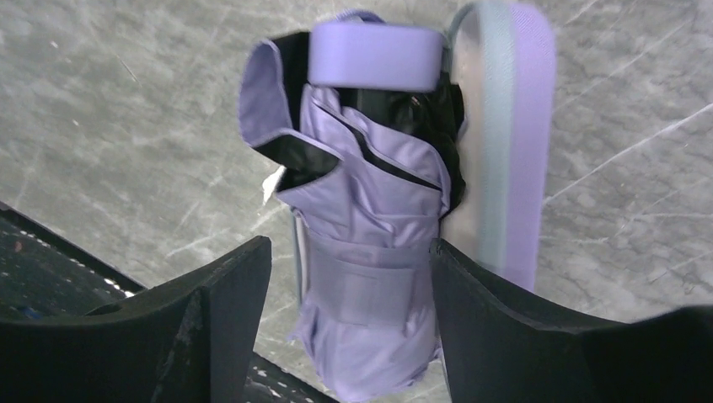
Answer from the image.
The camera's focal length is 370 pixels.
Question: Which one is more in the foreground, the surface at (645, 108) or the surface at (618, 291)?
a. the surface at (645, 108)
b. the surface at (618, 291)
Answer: a

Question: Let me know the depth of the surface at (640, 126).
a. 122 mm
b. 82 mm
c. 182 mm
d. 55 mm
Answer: c

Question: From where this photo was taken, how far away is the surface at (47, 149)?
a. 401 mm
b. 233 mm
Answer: b

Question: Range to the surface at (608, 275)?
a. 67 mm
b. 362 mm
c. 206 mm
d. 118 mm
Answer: c

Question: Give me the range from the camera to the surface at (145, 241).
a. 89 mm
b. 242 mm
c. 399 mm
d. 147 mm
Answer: b

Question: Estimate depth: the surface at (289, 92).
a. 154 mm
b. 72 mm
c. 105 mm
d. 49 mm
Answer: a

